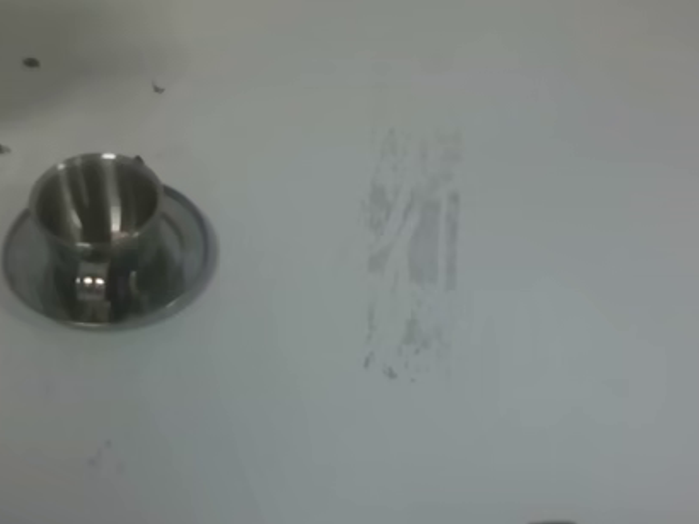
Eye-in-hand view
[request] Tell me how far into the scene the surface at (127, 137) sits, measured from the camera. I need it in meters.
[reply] 0.528
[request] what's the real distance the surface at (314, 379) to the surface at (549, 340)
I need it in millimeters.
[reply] 105
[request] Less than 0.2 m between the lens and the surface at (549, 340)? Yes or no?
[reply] no
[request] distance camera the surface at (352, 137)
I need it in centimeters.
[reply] 53.7
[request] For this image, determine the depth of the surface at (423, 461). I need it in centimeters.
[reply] 40.5
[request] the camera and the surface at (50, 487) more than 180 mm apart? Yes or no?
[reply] yes
